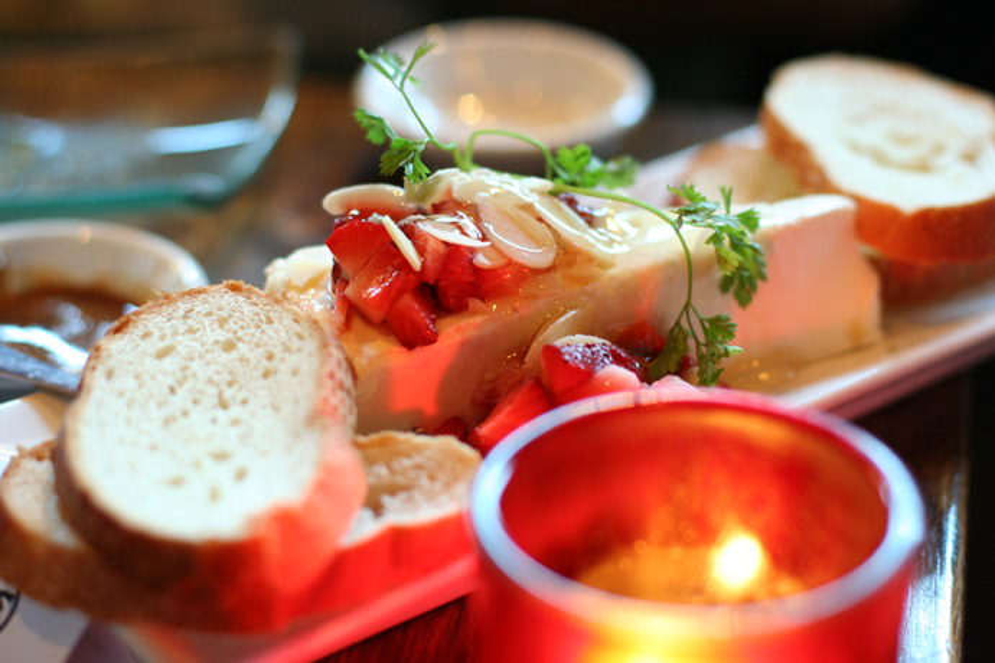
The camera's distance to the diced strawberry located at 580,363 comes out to 27.0 centimetres.
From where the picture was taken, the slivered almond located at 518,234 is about 28.2 centimetres away.
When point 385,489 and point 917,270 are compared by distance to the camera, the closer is point 385,489.
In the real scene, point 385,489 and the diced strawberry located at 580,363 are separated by 4.5 centimetres, point to point.
